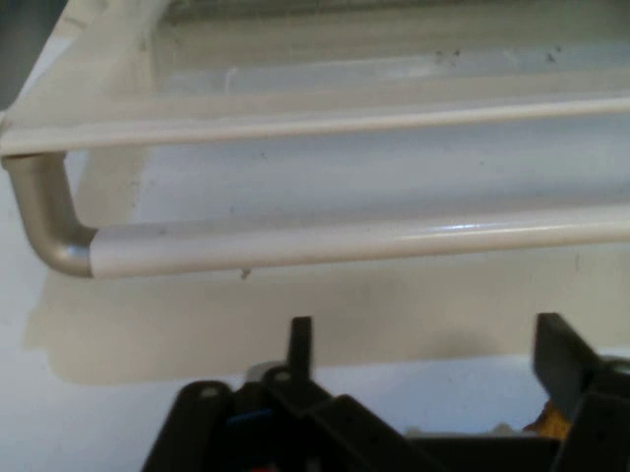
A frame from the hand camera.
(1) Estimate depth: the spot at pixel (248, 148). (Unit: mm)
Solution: 384
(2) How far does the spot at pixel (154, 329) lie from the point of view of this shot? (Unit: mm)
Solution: 322
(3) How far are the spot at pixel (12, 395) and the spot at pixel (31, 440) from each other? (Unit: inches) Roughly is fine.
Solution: 1
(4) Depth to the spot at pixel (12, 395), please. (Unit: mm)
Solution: 307
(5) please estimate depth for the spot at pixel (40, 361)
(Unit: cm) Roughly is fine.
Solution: 32
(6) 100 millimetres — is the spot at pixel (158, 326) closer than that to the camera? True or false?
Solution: False.
